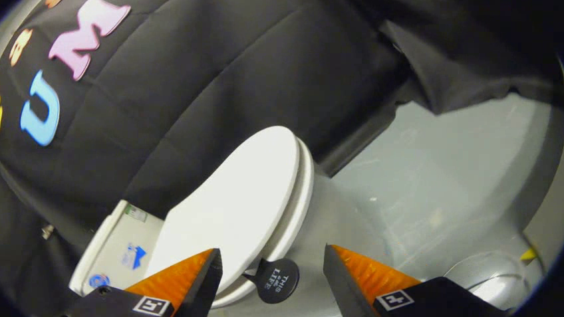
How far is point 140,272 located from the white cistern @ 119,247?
0.074 metres.
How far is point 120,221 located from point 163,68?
0.541 metres.
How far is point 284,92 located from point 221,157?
0.342 metres.
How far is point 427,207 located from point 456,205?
0.079 metres.
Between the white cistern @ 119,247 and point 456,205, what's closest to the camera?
The white cistern @ 119,247.
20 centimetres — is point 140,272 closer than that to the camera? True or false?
False.
